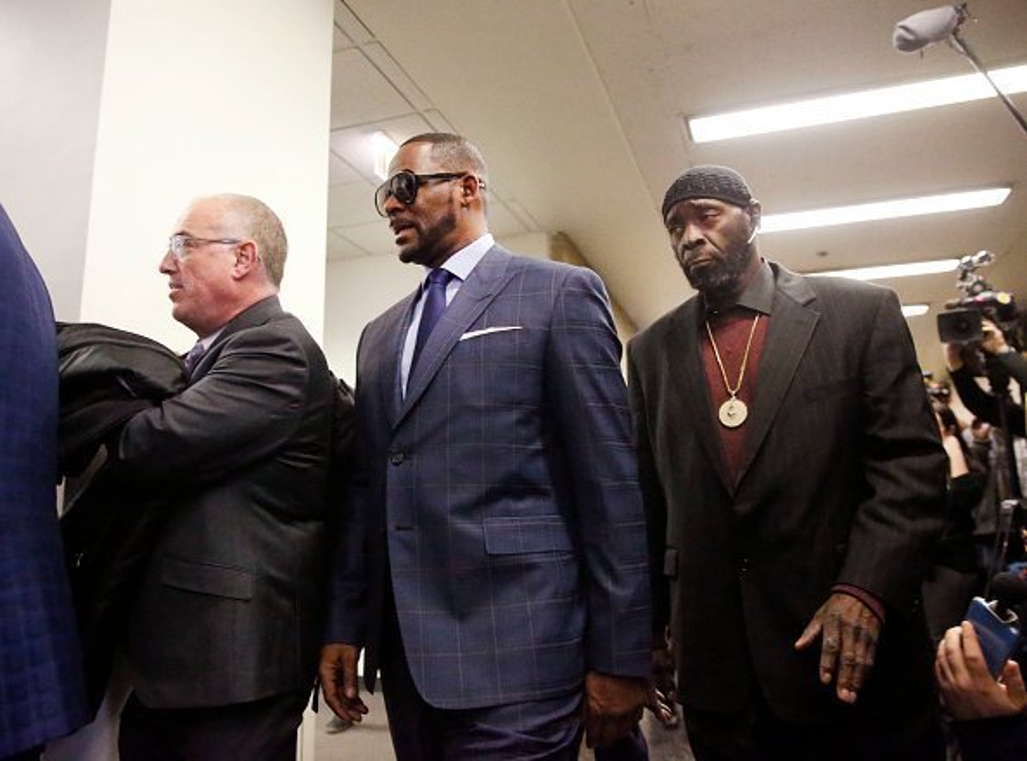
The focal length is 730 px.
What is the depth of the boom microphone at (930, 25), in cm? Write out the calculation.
Opposite edges: (892, 38), (967, 14)
Physical size across the line of sight: about 25.7 cm
Size in pixels = sqrt((967 - 892)^2 + (38 - 14)^2) = 79 px
Distance from the camera = focal length * physical size / size in pixels = 730 * 25.7 / 79 = 237.5 cm
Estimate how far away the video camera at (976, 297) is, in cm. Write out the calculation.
Opposite edges: (976, 253), (976, 343)
Physical size across the line of sight: about 29.7 cm
Size in pixels = 343 - 253 = 90 px
Distance from the camera = focal length * physical size / size in pixels = 730 * 29.7 / 90 = 240.9 cm
